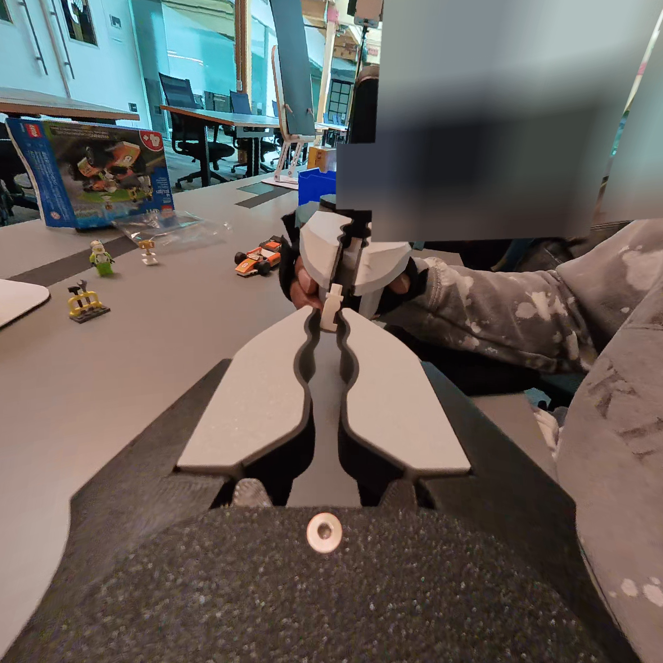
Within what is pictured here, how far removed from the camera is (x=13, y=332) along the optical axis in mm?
273

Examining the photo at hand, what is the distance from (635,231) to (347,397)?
0.371m

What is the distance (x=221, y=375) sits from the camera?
8.7 cm

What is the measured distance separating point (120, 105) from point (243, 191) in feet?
19.295

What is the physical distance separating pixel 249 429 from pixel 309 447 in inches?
0.67

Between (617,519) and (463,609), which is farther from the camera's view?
(617,519)

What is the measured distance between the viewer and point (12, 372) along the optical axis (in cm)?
23.9

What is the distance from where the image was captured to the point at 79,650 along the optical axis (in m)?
0.037

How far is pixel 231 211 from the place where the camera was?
2.318 ft

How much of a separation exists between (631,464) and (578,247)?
0.714 meters

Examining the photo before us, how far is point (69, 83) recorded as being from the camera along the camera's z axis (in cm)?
391.9

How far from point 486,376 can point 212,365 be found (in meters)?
0.285

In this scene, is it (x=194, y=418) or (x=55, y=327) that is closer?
(x=194, y=418)

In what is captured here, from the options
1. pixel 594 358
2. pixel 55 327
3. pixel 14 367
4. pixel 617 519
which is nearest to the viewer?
pixel 617 519

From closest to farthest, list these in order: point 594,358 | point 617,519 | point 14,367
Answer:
1. point 617,519
2. point 14,367
3. point 594,358

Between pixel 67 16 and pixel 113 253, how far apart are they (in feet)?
19.747

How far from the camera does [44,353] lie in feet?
0.853

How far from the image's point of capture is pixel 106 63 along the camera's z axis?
4339 mm

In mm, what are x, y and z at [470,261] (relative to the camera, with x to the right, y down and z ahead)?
(393, -197, 826)

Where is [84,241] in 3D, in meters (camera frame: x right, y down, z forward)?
(-0.380, -0.138, 0.443)

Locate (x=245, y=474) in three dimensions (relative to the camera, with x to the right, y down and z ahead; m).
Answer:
(-0.019, 0.031, 0.062)

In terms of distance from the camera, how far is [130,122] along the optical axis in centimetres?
494.1
